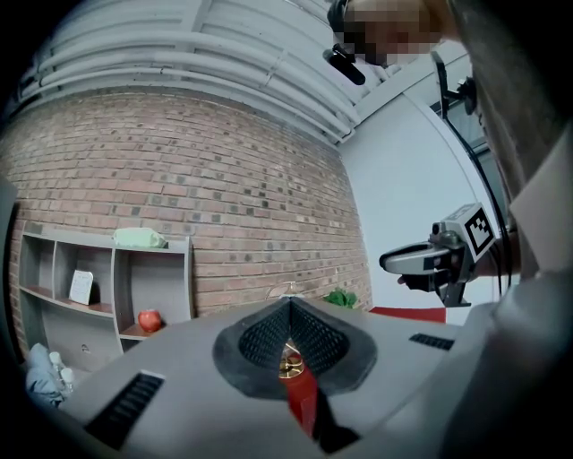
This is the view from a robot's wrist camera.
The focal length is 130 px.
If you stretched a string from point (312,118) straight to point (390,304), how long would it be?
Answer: 192.3 cm.
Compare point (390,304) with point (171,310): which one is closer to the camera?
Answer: Point (171,310).
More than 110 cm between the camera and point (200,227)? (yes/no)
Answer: No.
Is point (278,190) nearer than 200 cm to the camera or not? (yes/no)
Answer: Yes.
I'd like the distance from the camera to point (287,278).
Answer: 70.5 cm.
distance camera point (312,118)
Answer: 111.2 cm.
